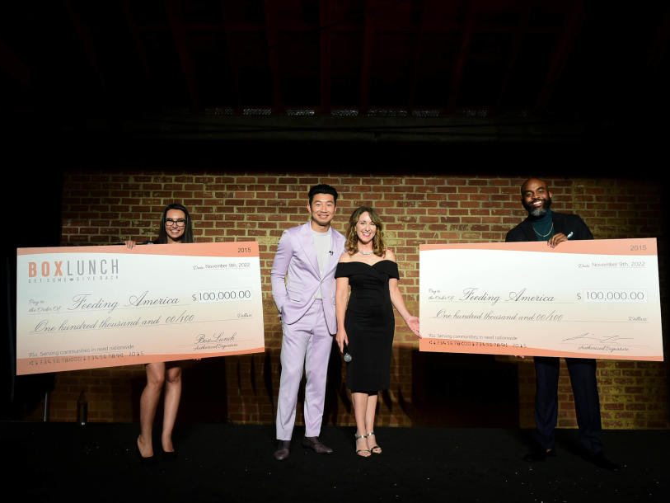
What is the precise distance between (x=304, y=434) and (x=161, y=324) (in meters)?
1.43

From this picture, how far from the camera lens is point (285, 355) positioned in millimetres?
2931

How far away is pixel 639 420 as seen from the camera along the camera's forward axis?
4.04m

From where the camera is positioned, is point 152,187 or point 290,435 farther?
point 152,187

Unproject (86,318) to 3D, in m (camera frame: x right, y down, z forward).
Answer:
(-1.61, 0.44, 2.85)

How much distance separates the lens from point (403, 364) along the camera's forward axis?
4125mm

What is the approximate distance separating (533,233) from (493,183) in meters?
1.48

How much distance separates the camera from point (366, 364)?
9.23ft

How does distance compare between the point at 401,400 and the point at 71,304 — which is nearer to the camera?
the point at 71,304

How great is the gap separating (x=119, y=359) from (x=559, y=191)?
4050 millimetres

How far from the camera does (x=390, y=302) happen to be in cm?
291

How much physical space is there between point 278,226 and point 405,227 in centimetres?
123

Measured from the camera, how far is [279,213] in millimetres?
4249

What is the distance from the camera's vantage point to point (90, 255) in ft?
9.45

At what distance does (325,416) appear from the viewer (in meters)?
4.10

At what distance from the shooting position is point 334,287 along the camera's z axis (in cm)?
298

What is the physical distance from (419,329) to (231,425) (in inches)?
70.5

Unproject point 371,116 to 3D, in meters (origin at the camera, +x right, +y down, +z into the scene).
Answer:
(0.32, -1.18, 3.79)

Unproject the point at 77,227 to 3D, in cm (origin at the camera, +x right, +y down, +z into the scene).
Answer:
(-250, -23, 425)

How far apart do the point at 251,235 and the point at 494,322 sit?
2.41 metres
